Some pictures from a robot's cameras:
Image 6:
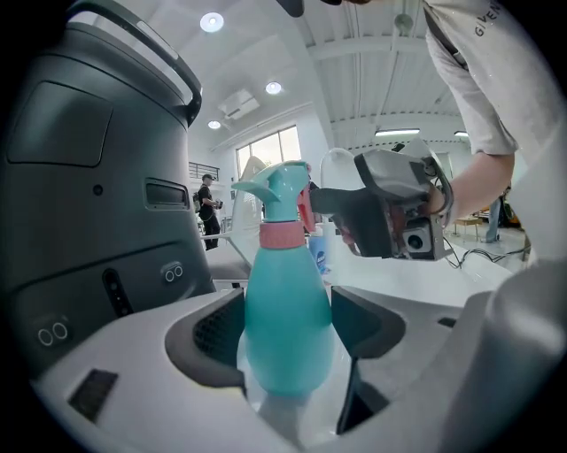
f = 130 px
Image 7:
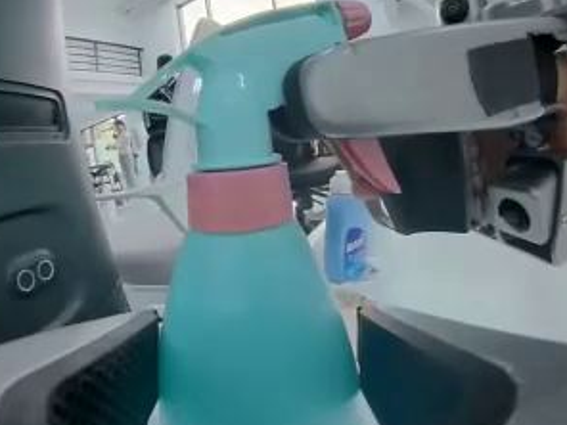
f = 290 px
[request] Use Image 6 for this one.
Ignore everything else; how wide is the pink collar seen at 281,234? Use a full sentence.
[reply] The pink collar seen at 281,234 has a width of 1.9 cm.
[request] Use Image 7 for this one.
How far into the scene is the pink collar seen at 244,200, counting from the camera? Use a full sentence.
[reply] From where the picture was taken, the pink collar seen at 244,200 is about 9.6 cm away.
